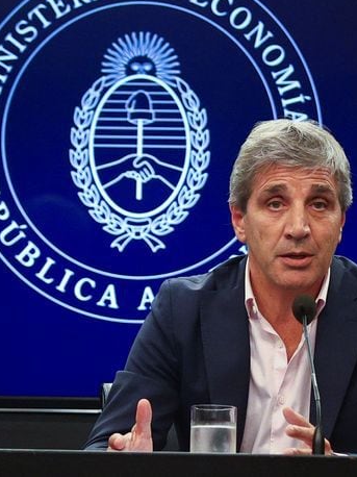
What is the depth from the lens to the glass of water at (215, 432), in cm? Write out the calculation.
Edge pixels: (212, 404), (212, 453)
Real size parallel to the image plane ≈ 9.0 cm
Size in the image = 453 - 404 = 49 px
Focal length ≈ 2120 px
Depth = focal length · real size / size in the image = 2120 · 9.0 / 49 = 389.4 cm
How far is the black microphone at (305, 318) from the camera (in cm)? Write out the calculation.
Edge pixels: (303, 295), (312, 453)
Real size parallel to the image plane ≈ 31.1 cm
Size in the image = √((312 - 303)² + (453 - 295)²) = 158 px
Depth = focal length · real size / size in the image = 2120 · 31.1 / 158 = 417.3 cm
